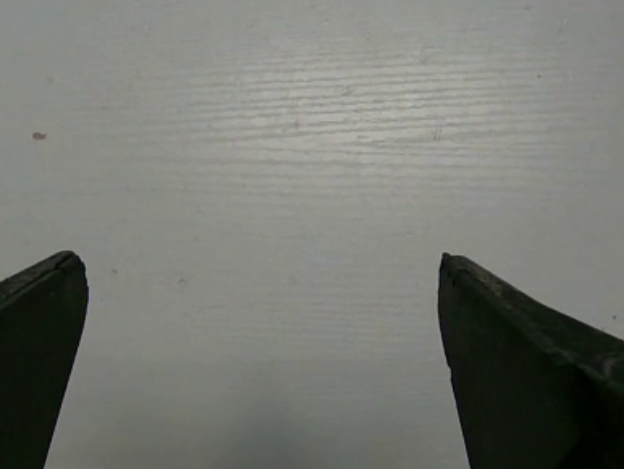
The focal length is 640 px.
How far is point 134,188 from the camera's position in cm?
31.0

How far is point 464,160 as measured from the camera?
0.307 metres

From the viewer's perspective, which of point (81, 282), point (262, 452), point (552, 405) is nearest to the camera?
point (552, 405)

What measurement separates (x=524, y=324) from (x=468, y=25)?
243mm

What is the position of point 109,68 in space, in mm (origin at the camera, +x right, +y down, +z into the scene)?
(-103, -84, 313)

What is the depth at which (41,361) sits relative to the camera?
122mm

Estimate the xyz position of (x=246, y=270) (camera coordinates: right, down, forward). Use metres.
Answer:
(-0.032, 0.017, 0.308)

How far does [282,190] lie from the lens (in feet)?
1.012

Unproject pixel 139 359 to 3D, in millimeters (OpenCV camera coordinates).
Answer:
(-84, 60, 307)

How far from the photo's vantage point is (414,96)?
1.013 feet

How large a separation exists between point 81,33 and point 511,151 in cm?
22.3

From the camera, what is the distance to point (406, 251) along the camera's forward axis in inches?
12.06

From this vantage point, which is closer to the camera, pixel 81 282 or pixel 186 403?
pixel 81 282

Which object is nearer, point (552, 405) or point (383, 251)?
point (552, 405)

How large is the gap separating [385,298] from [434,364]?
38 mm

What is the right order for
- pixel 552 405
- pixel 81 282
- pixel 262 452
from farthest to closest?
1. pixel 262 452
2. pixel 81 282
3. pixel 552 405

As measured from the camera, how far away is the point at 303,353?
306 mm

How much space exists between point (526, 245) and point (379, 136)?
0.283 ft

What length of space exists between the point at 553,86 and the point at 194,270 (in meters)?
0.195

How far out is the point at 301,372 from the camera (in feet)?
1.002

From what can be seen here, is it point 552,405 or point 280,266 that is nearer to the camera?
point 552,405

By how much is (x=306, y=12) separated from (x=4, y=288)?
0.238m

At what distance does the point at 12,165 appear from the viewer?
1.024 feet
